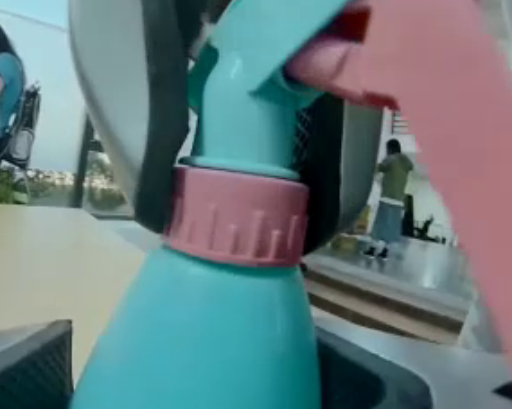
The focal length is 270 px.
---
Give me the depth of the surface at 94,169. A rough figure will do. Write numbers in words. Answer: Two hundred eight centimetres
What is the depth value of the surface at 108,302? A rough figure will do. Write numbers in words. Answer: Twenty-nine centimetres
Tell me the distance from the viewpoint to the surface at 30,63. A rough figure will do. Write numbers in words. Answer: One hundred forty-six centimetres
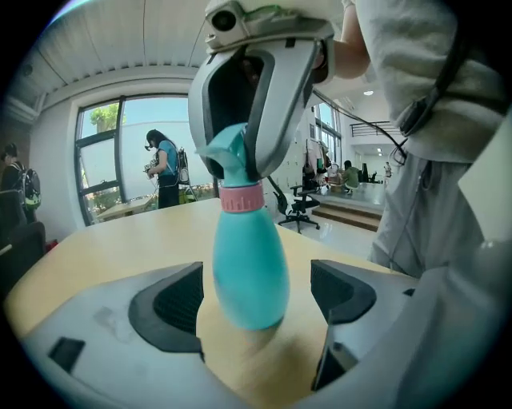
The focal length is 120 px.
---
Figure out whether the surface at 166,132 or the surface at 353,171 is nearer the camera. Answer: The surface at 166,132
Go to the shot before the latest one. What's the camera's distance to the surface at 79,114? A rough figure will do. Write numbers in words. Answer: One hundred eighty-seven centimetres
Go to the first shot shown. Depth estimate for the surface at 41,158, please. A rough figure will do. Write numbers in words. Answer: One hundred sixty-nine centimetres
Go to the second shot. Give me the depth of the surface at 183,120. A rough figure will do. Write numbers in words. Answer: One hundred seventy-four centimetres
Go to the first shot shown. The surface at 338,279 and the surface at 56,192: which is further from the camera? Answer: The surface at 338,279
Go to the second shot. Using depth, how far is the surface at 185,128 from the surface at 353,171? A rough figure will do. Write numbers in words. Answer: Four hundred eleven centimetres
